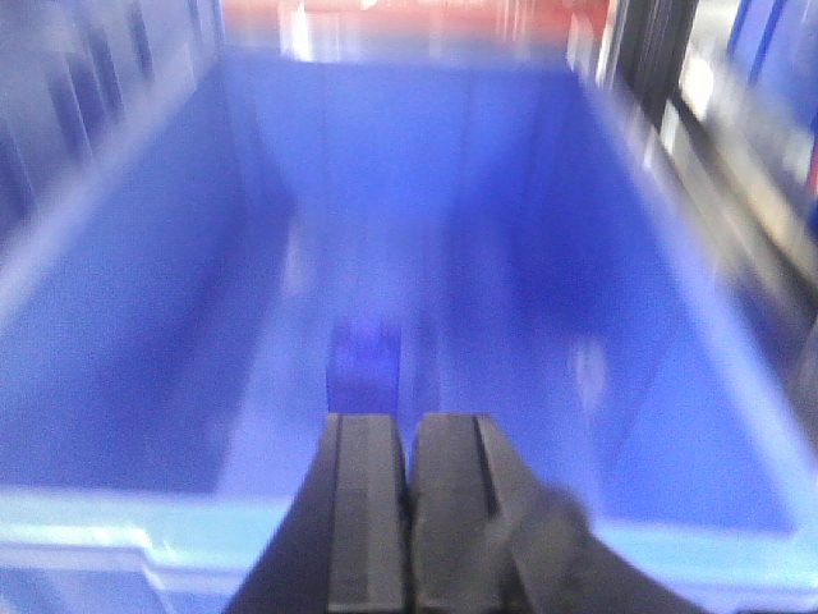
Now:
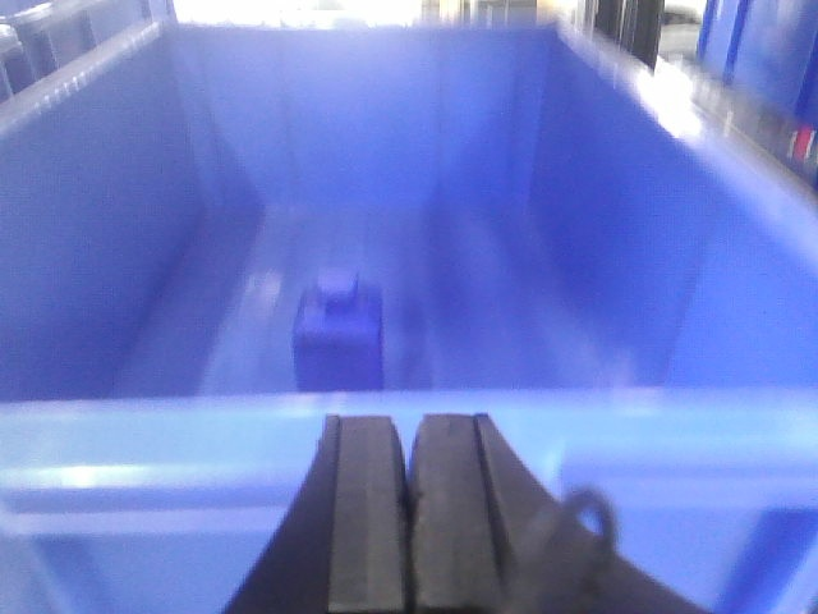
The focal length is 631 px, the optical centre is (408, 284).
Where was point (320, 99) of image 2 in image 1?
[355, 121]
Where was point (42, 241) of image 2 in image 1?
[124, 278]
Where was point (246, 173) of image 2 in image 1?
[284, 181]
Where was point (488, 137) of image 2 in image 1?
[507, 164]
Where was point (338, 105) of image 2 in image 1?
[371, 128]
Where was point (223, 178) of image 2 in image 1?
[263, 184]
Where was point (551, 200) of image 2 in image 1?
[558, 232]
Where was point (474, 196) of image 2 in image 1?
[490, 214]
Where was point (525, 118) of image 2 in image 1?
[542, 150]
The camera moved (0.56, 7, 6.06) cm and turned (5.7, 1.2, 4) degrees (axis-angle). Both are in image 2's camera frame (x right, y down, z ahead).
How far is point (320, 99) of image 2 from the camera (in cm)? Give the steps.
Same point in image 1: (355, 121)
Lens distortion: small
With the camera's turn undone = (355, 121) rotated by (-5.7, -1.2, -4) degrees = (334, 191)
Disparity in y = 191 - 99 = 92 px
Pixels from centre = 191 - 284 = -93 px
Depth = (focal length · move down - pixels from centre · move ahead) / disparity = (631 · 7 - (-93) · 6.06) / 92 = (4417 - (-563.58)) / 92 = 4980.58 / 92 = 54.1 cm
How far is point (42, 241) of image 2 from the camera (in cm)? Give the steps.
Same point in image 1: (124, 278)
Lens distortion: small
With the camera's turn undone = (124, 278) rotated by (-5.7, -1.2, -4) degrees = (109, 362)
Disparity in y = 362 - 241 = 121 px
Pixels from centre = 362 - 284 = 78 px
Depth = (focal length · move down - pixels from centre · move ahead) / disparity = (631 · 7 - 78 · 6.06) / 121 = (4417 - 472.68) / 121 = 3944.32 / 121 = 32.6 cm
